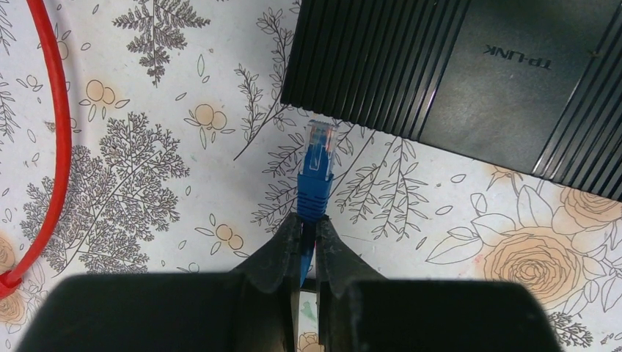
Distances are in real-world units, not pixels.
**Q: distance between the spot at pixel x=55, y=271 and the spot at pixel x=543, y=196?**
27.5 centimeters.

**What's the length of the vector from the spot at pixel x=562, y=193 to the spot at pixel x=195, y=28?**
17.0 centimeters.

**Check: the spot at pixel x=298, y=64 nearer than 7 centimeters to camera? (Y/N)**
N.

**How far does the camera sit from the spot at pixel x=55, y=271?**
20.0 centimeters.

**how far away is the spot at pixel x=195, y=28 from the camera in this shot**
13.8 centimeters.

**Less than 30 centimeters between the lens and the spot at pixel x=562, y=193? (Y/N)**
Y.

